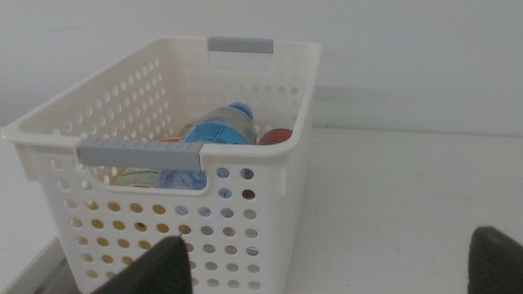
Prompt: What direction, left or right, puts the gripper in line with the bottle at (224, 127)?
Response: left

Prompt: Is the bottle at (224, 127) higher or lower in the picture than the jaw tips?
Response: higher

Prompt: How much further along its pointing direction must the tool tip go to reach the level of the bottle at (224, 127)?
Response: ~0.266 m

